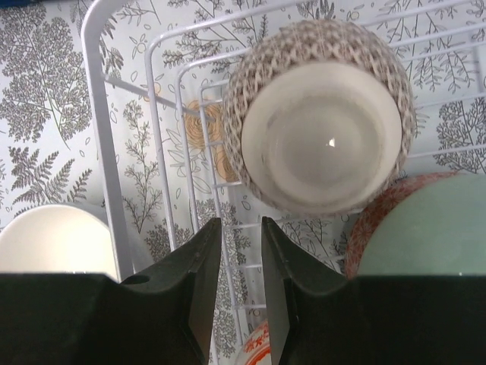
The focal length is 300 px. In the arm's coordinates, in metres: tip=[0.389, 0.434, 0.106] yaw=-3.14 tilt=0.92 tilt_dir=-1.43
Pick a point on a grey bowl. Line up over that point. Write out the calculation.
Grey bowl: pixel (318, 129)
Spot straight below the gripper: (261, 214)
Error right in the image ~ 0.038 m
Error up in the image ~ 0.043 m
Image right, in the arm's axes = (cos(yaw), sin(yaw)) = (cos(-3.14), sin(-3.14)) = (-1.000, -0.002)
Image up, in the arm's axes = (-sin(yaw), cos(yaw)) = (0.002, -1.000)
Move = error right * image right + error up * image up = 0.038 * (-1.000, -0.002) + 0.043 * (0.002, -1.000) = (-0.038, -0.043) m
Goal = tip + move = (0.389, 0.434) + (-0.038, -0.043) = (0.351, 0.391) m
Length of the move = sqrt((-0.038)**2 + (-0.043)**2) = 0.057 m
Lined up already (within 0.02 m)? 0.057 >= 0.02, so no
